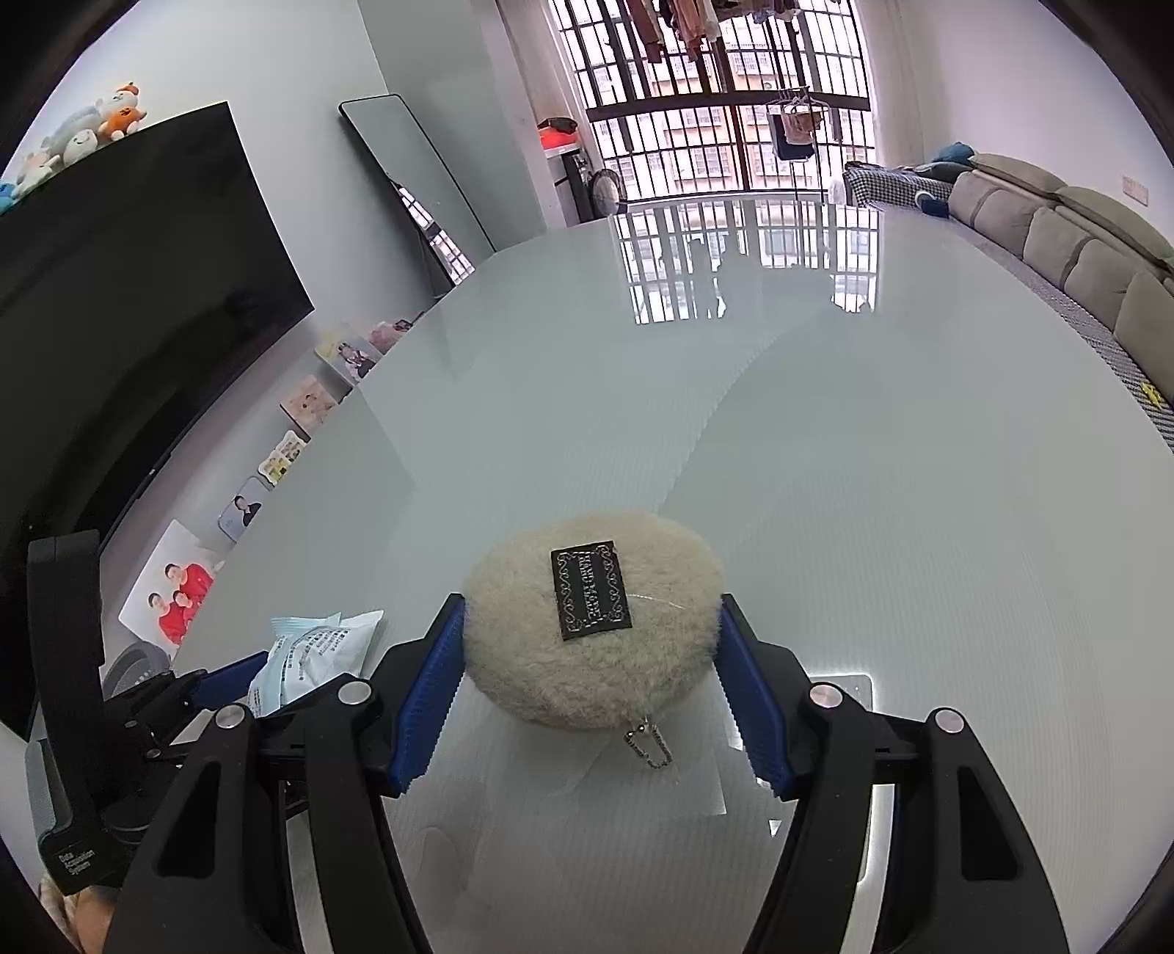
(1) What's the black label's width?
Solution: 16 mm.
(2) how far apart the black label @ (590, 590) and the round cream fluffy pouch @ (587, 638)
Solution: 12 mm.
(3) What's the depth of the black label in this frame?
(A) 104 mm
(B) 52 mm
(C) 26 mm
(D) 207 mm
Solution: (A) 104 mm
